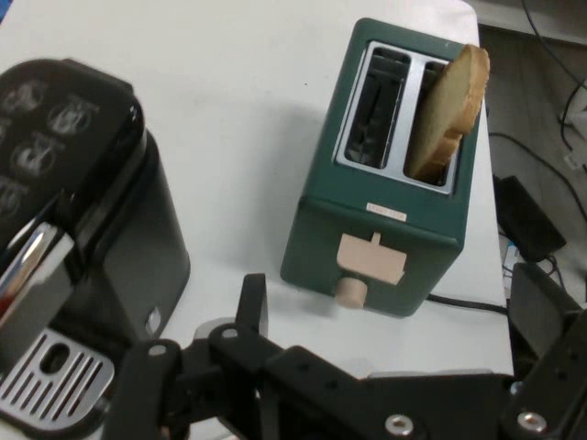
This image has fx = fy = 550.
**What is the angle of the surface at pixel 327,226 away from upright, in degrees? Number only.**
2

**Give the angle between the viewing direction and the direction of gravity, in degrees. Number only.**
32

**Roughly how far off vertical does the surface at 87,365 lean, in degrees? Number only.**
87

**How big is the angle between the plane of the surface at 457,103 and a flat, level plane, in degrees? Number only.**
80

